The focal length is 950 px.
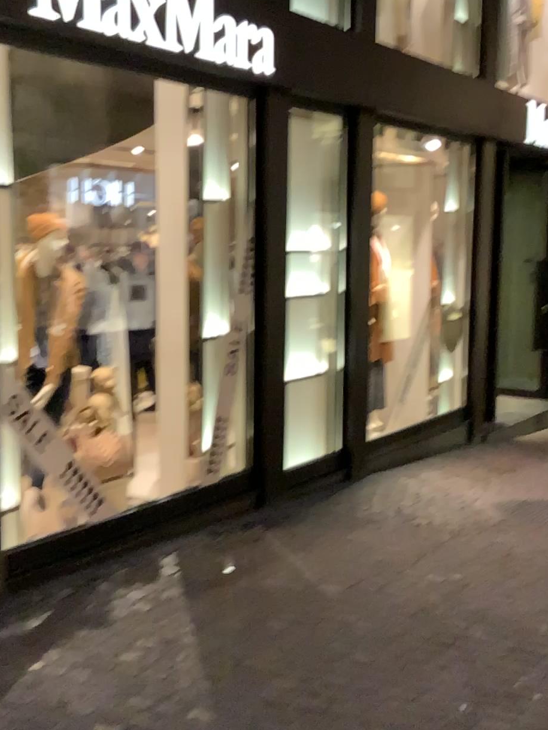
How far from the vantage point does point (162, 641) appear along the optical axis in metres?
3.66

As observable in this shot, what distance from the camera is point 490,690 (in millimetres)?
3343

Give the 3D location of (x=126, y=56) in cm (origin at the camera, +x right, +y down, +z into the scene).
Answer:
(-68, -143, 441)

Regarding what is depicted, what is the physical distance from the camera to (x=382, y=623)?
12.9 ft

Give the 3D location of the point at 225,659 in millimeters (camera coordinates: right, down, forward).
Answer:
(-175, 1071, 3528)

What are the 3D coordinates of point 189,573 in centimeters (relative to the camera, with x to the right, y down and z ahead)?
(-39, 96, 445)

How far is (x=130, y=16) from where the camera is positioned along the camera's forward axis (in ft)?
14.4

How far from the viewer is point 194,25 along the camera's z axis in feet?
15.6

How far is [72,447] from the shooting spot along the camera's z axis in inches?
180

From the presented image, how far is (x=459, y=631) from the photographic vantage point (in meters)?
3.86

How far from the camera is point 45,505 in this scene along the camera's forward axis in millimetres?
4492

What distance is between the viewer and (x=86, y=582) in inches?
168
